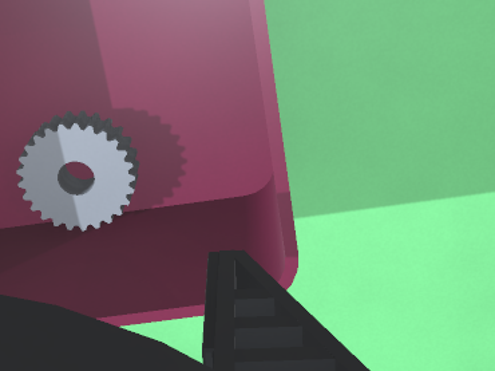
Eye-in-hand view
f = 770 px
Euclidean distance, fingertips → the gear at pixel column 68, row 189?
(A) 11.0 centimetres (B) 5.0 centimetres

B

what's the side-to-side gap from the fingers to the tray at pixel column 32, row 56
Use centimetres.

Left by 2.0 centimetres.

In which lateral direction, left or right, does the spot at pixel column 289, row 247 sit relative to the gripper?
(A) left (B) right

B

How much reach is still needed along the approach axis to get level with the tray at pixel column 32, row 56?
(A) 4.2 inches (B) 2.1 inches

B

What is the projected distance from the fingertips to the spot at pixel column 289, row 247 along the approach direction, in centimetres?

1.2 centimetres.

